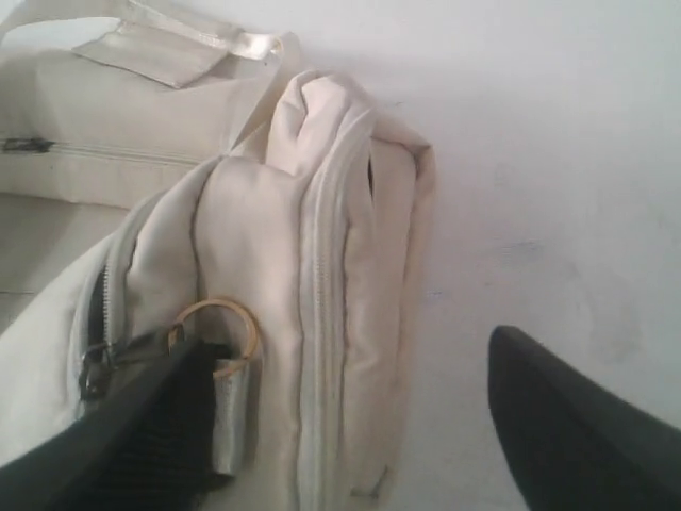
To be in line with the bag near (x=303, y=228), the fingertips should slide 1.3 centimeters left.
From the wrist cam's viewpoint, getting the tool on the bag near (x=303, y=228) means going up.
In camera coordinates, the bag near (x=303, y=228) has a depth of 18.5 centimeters.
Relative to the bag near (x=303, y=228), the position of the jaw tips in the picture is lower.
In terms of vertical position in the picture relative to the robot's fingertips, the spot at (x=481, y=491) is further down.
